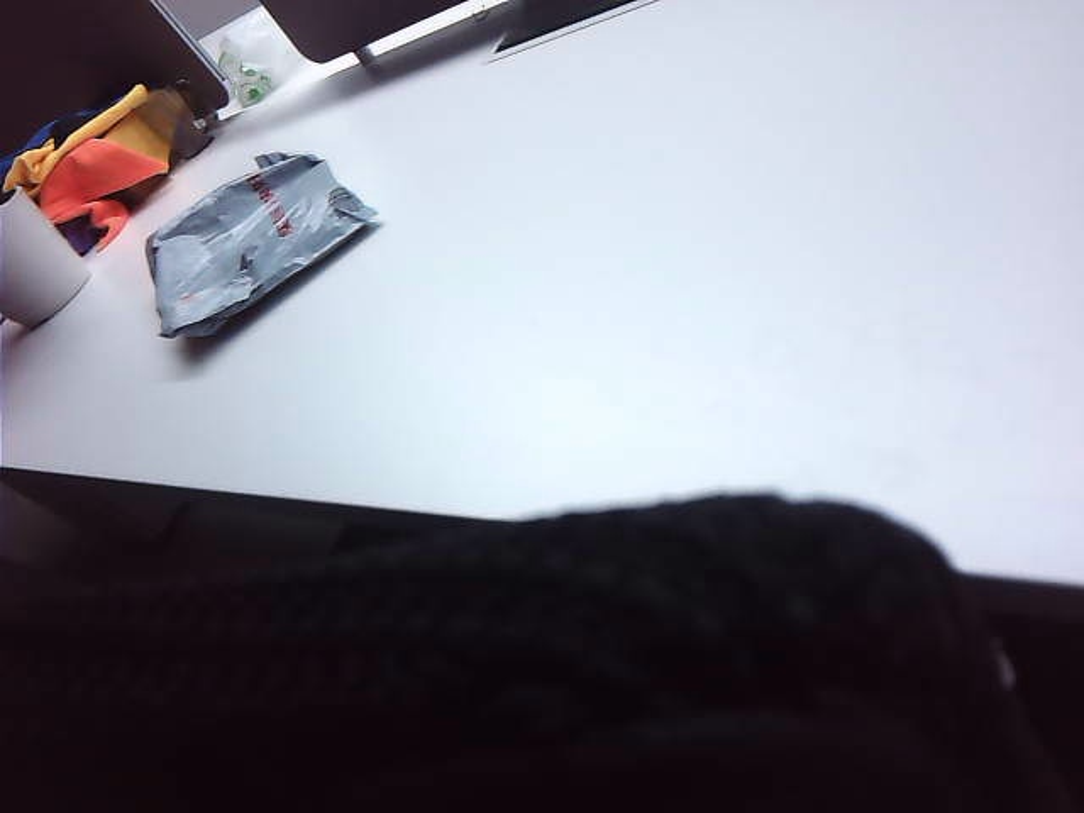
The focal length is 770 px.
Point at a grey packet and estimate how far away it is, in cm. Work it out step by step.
Location: (254, 239)
Edges: (154, 299), (336, 178)
Apparent span = √((336 - 154)² + (299 - 178)²) = 219 px
Physical span ≈ 21.9 cm
Depth = focal length × physical span / apparent span = 770 × 21.9 / 219 = 77.0 cm
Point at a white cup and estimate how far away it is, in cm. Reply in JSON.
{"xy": [29, 253], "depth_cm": 112.1}
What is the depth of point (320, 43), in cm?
119.9
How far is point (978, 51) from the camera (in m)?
0.467
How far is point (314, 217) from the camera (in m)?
0.759
